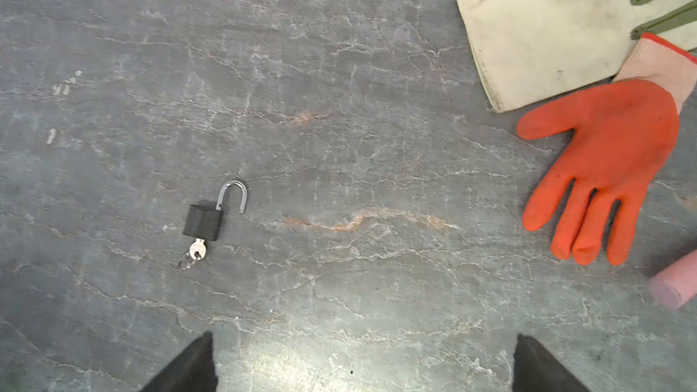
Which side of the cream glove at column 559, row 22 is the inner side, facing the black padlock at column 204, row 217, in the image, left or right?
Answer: left
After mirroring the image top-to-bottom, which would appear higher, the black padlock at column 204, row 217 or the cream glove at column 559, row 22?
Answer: the black padlock
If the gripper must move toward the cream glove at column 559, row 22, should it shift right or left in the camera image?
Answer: right
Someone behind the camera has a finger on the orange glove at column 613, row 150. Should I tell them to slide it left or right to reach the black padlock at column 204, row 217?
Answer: left
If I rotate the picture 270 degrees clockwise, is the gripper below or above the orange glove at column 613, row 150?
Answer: below
